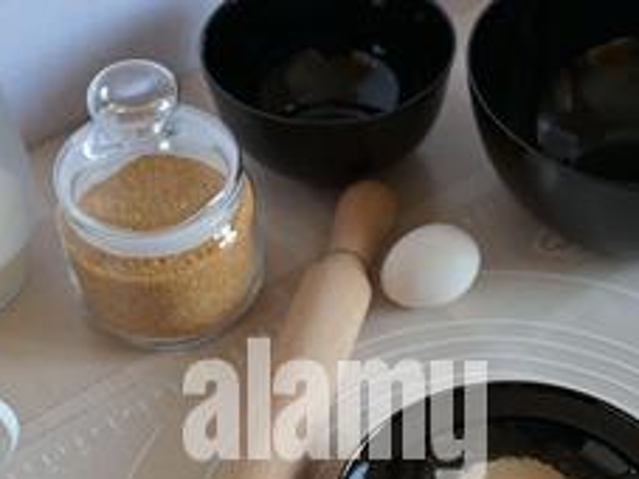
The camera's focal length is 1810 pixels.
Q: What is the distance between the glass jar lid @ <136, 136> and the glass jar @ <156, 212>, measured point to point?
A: Just about 4.4cm.
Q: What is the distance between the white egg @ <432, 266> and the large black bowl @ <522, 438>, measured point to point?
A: Just about 12.1cm.
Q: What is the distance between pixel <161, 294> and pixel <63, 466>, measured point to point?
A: Just about 10.2cm.
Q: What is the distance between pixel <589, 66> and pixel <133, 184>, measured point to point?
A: Just about 28.9cm.
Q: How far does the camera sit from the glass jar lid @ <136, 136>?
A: Looks like 94.8cm.
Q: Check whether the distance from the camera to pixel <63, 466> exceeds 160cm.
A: no
